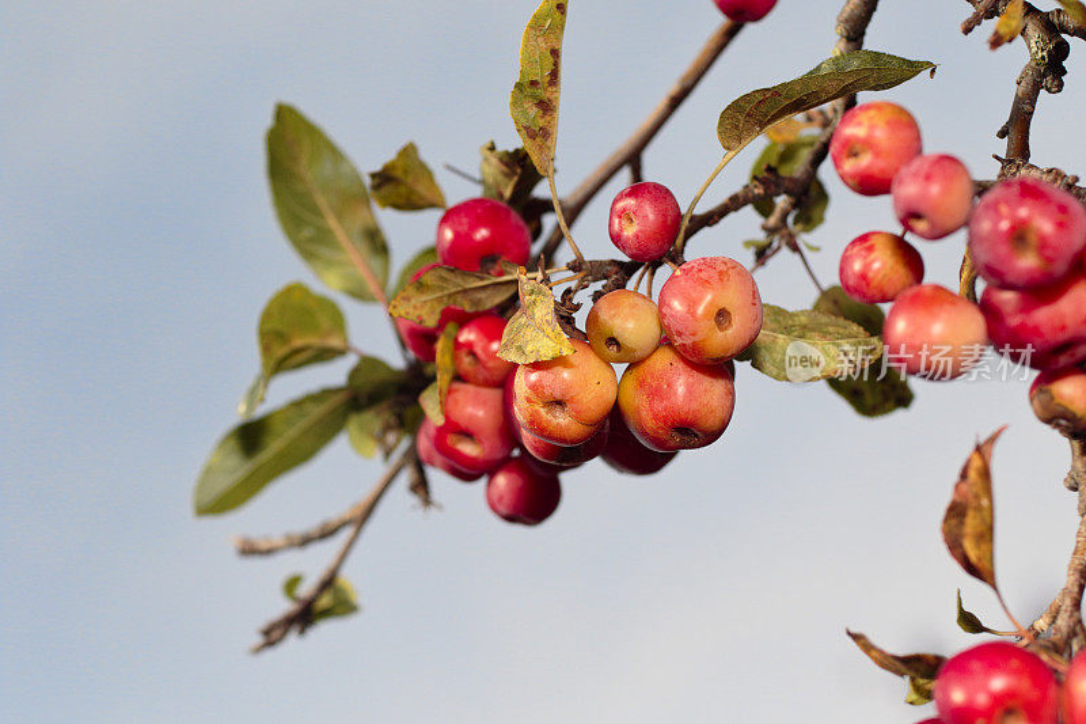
The real-world length of the narrow green leaf at (812, 91) comes to approximately 0.056 m.
The cluster of crabapple at (587, 378) has a width of 0.093 m.
To fit around the red crabapple at (934, 333), the fingers should spread 0.022 m.
The distance of the cluster of crabapple at (587, 378) from the narrow green leaf at (812, 91) is about 0.091 m.
